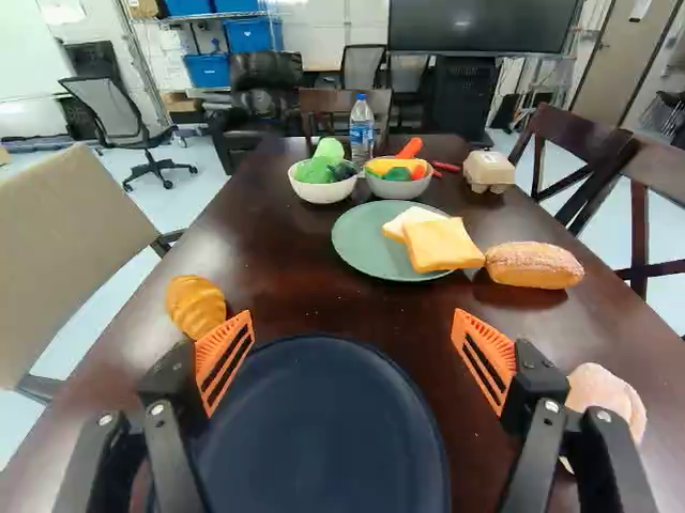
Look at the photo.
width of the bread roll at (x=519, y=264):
0.066 m
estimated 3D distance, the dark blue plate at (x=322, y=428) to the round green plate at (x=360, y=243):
0.309 m
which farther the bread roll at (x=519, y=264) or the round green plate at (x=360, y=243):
The round green plate
